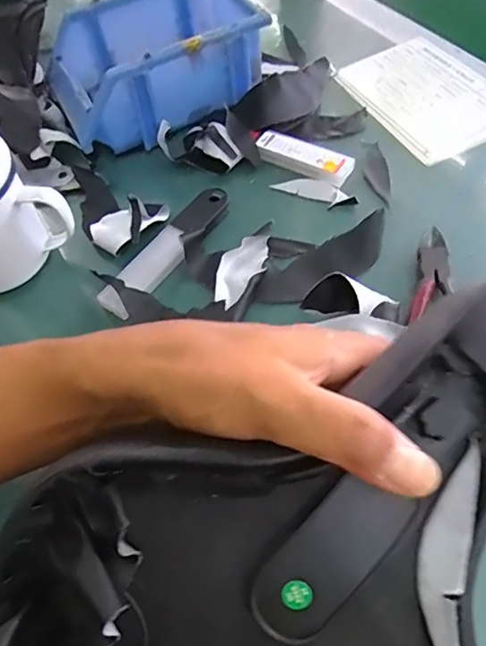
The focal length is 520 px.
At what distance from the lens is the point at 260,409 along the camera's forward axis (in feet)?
0.552

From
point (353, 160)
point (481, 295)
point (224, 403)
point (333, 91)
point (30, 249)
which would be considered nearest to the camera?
point (224, 403)

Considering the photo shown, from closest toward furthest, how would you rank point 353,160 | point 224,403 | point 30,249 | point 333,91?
point 224,403, point 30,249, point 353,160, point 333,91

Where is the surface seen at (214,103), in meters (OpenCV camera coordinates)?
(-0.025, -0.196, 0.462)

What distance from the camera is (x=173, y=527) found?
185mm

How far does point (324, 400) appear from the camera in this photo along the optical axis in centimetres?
16.3

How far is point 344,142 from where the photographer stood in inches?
17.45

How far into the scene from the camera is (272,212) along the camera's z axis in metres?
0.402

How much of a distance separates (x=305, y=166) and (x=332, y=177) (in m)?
0.024

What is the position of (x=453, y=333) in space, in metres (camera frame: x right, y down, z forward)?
(0.076, 0.004, 0.190)

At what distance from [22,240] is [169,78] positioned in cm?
18.3

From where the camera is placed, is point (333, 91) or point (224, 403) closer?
point (224, 403)

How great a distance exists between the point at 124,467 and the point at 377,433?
0.265 ft

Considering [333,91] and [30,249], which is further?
[333,91]

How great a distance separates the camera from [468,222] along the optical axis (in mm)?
381

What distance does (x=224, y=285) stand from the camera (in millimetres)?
361

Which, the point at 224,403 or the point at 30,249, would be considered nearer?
the point at 224,403

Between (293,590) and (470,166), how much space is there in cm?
35.7

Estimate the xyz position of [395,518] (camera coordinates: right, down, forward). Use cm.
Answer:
(5.4, 6.9, 18.5)

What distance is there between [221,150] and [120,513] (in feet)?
1.082

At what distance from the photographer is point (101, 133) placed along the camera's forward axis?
0.425m

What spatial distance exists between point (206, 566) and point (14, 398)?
0.098 m

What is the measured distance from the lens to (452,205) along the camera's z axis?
391mm
